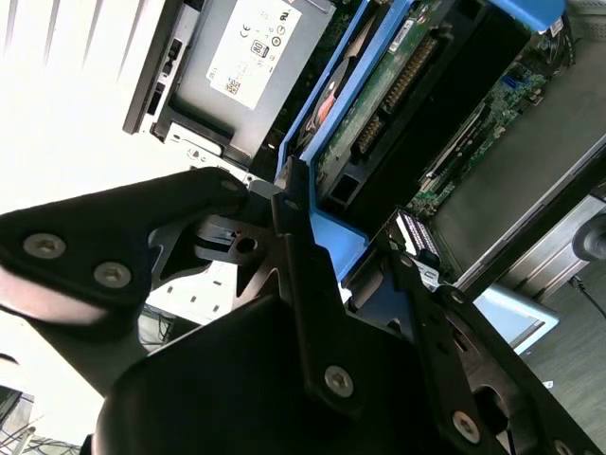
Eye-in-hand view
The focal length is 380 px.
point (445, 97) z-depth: 11.2cm
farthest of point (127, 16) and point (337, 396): point (127, 16)
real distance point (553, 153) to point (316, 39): 25.0cm
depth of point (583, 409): 212.4cm
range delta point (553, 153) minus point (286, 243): 25.8cm
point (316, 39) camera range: 26.8cm
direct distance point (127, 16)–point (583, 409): 280.1cm
